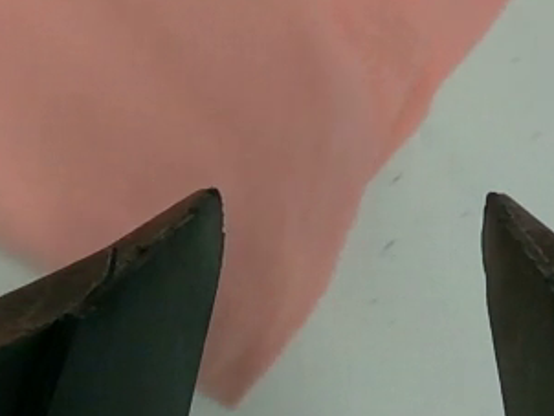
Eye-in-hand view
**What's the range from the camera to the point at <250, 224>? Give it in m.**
Its depth is about 0.328 m.

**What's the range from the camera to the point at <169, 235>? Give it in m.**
Its depth is about 0.120 m.

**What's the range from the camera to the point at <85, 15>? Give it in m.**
Its depth is about 0.268 m.

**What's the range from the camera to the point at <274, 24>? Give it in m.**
Its depth is about 0.312 m.

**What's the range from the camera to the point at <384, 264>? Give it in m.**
Its depth is about 0.384 m.

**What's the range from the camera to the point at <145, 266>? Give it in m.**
Its depth is about 0.107 m.

